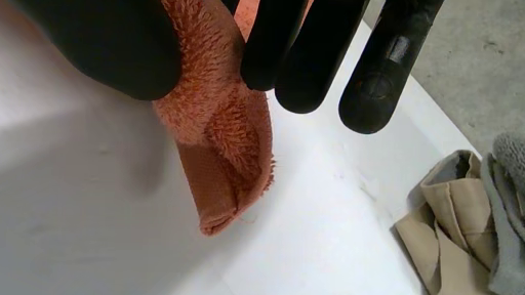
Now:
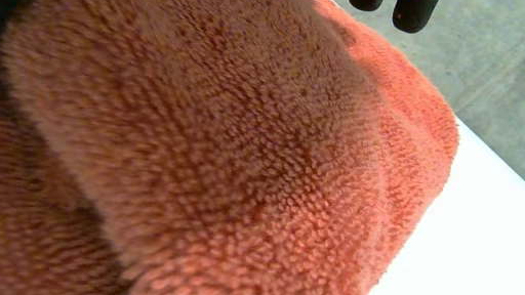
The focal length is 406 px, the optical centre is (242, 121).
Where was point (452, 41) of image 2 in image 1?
out of view
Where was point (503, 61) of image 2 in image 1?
out of view
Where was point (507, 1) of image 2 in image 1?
out of view
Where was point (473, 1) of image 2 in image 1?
out of view
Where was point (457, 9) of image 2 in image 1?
out of view
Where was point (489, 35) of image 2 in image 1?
out of view
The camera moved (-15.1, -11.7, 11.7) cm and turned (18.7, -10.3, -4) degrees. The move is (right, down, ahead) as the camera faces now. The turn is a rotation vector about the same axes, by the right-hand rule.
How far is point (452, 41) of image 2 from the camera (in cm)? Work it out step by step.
Match in image 1: out of view, so can't triangulate
Estimated depth ≈ 61.9 cm
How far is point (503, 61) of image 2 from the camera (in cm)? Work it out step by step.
Match in image 1: out of view, so can't triangulate
Estimated depth ≈ 57.4 cm
